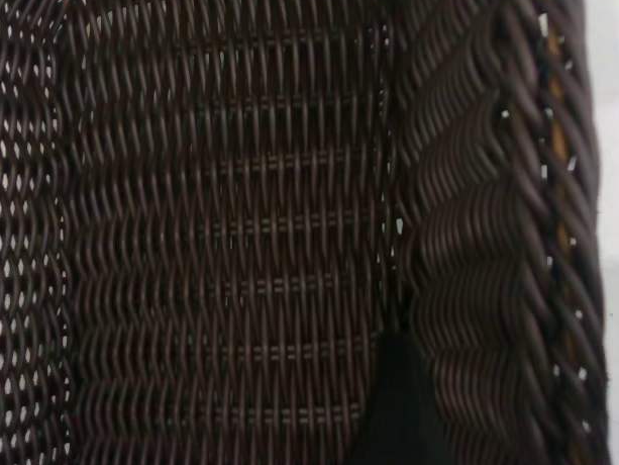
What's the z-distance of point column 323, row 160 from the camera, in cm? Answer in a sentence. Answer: That's 24.6cm.
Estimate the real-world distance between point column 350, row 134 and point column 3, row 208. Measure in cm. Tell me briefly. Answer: Straight line: 13.4cm.
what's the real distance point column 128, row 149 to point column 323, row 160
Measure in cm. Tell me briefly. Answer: Around 8.3cm.
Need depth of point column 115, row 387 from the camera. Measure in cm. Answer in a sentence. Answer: Point column 115, row 387 sits about 25.1cm away.
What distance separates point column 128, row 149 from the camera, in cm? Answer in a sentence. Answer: The depth is 26.1cm.
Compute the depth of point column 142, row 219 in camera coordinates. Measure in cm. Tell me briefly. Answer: Maybe 25.6cm.
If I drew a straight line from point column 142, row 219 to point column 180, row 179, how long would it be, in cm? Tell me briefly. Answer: ~2.3cm
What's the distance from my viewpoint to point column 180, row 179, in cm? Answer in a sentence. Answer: It's 25.5cm away.
